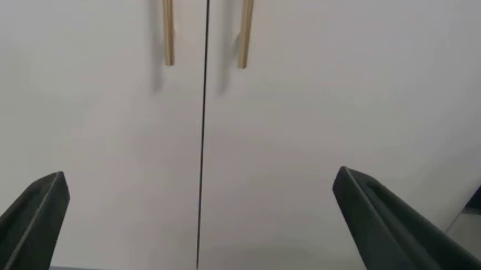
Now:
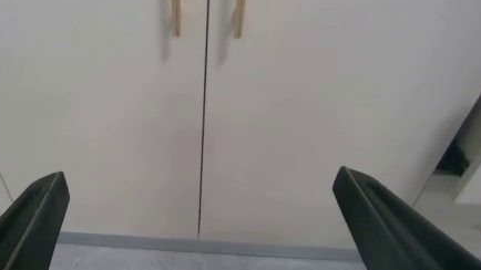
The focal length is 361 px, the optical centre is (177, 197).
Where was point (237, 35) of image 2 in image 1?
[242, 66]
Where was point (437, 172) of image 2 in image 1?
[468, 210]
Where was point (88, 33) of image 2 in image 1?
[65, 60]
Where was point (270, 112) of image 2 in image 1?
[279, 147]
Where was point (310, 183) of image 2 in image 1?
[322, 220]
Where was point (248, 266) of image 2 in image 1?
out of view
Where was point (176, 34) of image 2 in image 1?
[170, 63]
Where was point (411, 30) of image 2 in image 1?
[448, 58]
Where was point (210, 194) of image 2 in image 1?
[209, 231]
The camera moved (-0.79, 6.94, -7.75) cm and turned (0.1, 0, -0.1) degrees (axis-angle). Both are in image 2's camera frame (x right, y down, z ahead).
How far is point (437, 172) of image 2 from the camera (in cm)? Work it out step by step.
Match in image 1: (468, 210)
Lens distortion: too large to triangulate
Depth: about 65.4 cm
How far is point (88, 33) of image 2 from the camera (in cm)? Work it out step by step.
Match in image 1: (65, 60)
Lens distortion: small
With the camera's turn undone = (65, 60) rotated by (-0.1, 0, 0.1) degrees = (65, 61)
Parallax in y = 61 - 33 = 28 px
Pixels from centre = 61 - 197 = -136 px
Depth = (focal length * move down - pixels from centre * move ahead) / parallax = (361 * 6.94 - (-136) * (-7.75)) / 28 = (2505.34 - 1054) / 28 = 1451.34 / 28 = 51.8 cm
